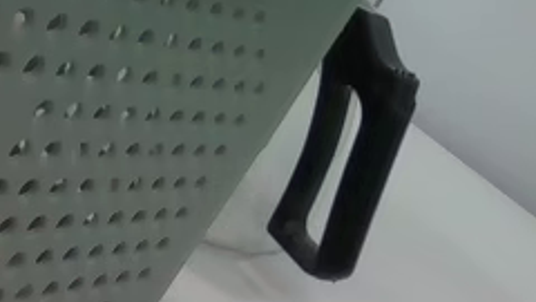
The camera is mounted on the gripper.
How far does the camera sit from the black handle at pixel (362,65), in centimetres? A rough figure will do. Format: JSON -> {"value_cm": 55}
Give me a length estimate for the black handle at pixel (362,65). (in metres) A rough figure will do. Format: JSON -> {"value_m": 0.10}
